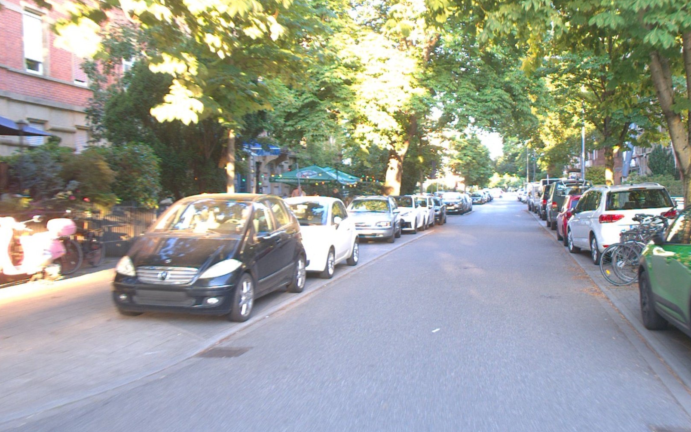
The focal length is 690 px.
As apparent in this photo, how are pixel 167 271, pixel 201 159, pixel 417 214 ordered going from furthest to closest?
pixel 417 214 > pixel 201 159 > pixel 167 271

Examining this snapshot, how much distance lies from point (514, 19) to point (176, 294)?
6070 mm

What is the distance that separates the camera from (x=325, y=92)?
32.0 m

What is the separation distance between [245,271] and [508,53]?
1045 inches

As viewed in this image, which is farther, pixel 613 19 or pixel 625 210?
pixel 625 210

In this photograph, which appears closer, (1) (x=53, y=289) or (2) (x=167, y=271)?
(2) (x=167, y=271)

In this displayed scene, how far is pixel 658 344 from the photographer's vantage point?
7.22 meters

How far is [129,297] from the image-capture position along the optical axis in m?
8.91

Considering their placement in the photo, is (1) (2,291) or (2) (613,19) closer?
(2) (613,19)

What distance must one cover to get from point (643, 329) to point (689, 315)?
1.48m

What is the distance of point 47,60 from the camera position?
24297 mm

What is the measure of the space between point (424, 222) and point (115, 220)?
52.7 ft

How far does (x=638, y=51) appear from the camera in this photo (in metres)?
11.3

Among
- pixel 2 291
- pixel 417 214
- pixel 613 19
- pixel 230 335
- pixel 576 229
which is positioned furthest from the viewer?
pixel 417 214

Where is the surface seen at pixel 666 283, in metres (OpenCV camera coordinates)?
(3.44, 0.69, 7.37)

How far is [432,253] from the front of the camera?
667 inches

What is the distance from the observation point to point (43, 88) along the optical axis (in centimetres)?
2403

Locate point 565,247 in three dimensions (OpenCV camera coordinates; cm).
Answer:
(592, 81, 1853)

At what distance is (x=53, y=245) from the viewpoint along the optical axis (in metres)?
12.2

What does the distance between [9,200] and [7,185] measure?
338cm

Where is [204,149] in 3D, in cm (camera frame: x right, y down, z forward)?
(-420, -188, 2075)

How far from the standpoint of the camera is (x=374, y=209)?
73.6ft

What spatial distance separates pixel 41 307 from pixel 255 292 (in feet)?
9.81
